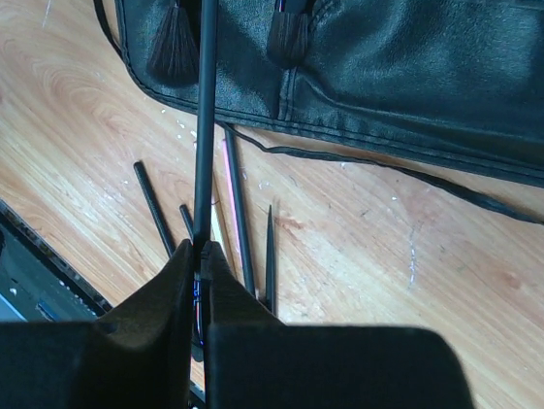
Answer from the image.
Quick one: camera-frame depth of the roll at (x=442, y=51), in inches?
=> 6.8 inches.
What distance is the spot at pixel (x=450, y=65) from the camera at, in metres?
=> 0.173 metres.
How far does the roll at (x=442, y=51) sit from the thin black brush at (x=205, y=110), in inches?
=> 4.0 inches.
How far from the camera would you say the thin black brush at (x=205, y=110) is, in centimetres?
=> 13.0 centimetres.
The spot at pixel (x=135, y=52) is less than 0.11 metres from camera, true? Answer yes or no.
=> No.
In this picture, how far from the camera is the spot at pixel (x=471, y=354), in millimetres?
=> 235 millimetres.
